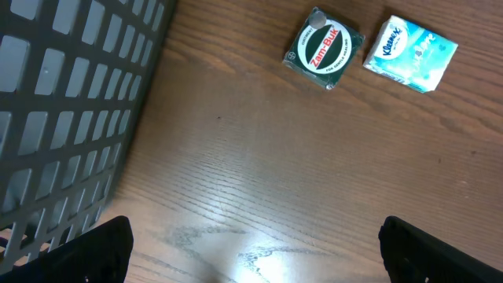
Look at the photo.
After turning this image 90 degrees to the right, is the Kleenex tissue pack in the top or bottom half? Bottom.
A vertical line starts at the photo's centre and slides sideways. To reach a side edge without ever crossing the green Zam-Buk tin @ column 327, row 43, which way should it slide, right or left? Left.
